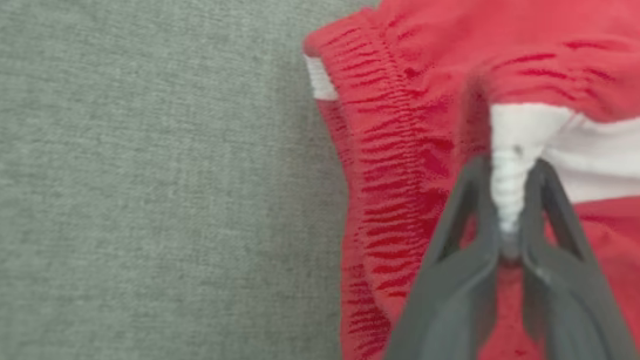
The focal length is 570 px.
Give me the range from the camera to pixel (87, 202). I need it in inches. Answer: 6.4 inches
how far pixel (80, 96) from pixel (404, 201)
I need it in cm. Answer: 9.2 centimetres
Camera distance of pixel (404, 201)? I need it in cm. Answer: 16.8 centimetres
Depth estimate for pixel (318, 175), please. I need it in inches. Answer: 7.3 inches
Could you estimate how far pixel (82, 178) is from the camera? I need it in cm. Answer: 16.5 centimetres
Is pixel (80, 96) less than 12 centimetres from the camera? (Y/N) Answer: N
